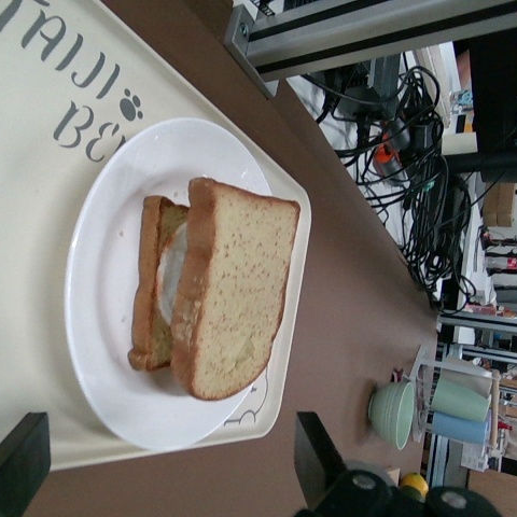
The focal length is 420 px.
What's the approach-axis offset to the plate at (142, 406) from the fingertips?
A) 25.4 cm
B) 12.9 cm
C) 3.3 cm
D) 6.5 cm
B
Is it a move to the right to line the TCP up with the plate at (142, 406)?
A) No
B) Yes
A
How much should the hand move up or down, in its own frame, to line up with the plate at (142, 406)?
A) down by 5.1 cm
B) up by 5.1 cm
A
